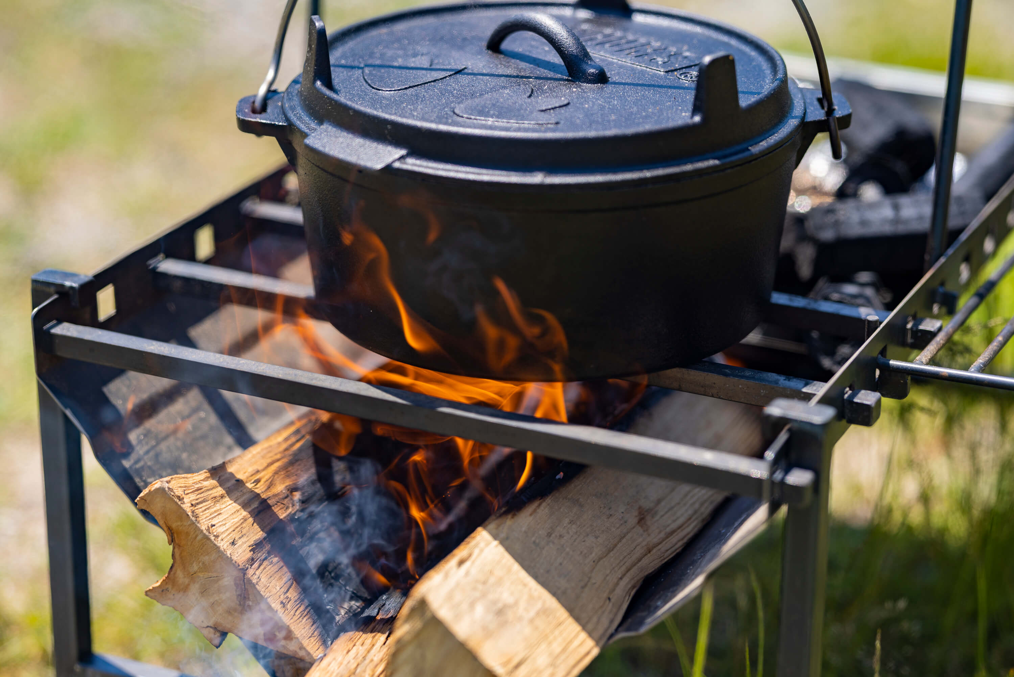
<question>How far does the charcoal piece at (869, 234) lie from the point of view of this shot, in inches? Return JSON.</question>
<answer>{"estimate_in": 41.4}</answer>
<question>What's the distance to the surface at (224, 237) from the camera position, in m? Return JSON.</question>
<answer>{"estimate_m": 1.015}</answer>
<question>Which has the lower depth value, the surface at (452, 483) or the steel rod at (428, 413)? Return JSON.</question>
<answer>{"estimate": "steel rod at (428, 413)"}</answer>
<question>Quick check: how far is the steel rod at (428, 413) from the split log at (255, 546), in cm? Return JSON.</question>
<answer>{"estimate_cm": 13.3}</answer>
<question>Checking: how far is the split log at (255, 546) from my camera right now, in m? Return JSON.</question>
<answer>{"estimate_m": 0.798}</answer>
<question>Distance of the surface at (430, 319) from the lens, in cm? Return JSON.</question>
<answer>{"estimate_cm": 76.2}</answer>
